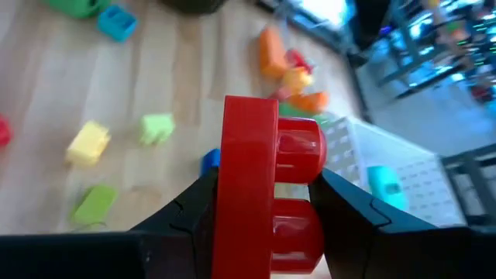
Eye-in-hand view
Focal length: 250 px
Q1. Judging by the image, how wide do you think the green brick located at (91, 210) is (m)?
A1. That'd be about 0.021 m.

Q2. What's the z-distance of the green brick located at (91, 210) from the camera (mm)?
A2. 205 mm from the camera.

